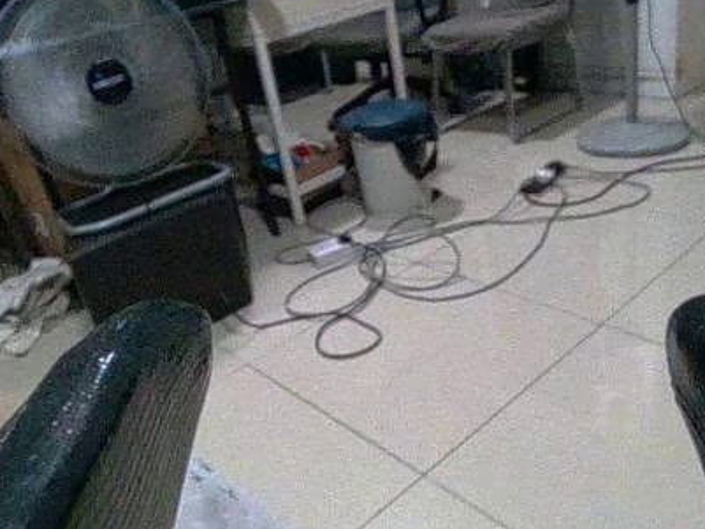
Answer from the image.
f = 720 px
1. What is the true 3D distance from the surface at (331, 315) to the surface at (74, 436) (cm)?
~160 cm
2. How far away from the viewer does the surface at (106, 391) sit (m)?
Roughly 0.07 m from the viewpoint.
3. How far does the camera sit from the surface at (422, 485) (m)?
Estimated at 1.15 m.
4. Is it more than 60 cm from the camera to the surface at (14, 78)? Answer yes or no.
Yes
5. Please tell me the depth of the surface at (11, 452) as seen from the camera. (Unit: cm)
Somewhere near 7 cm.
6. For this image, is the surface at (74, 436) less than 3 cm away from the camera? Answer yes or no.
No
